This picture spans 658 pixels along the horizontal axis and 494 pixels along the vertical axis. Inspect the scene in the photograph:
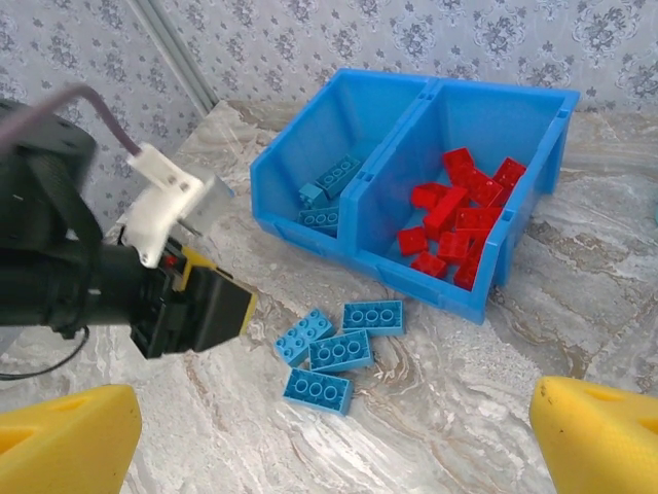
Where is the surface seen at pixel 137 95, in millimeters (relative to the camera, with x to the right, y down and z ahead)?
(-368, -290, 758)

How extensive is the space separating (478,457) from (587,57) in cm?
48.1

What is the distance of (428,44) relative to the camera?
1.868 feet

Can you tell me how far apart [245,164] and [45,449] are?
2.152ft

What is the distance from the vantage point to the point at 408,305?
44.3 cm

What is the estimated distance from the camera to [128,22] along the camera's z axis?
715 mm

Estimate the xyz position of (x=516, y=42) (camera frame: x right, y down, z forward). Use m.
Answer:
(0.241, -0.265, 0.514)

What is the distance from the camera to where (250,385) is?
44.4 centimetres

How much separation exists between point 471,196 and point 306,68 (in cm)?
40.0

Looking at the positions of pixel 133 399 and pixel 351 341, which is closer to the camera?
pixel 133 399

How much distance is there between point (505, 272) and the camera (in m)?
0.394

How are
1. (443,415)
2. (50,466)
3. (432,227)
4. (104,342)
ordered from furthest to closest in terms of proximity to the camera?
(104,342) > (432,227) > (443,415) > (50,466)

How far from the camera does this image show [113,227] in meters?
0.707

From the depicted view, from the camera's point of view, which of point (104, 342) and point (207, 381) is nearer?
point (207, 381)

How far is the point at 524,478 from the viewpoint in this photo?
0.322 m

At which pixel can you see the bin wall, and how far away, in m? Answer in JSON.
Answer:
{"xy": [432, 283], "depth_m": 0.384}

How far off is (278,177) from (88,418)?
46.1 cm

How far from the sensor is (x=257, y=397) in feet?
1.421
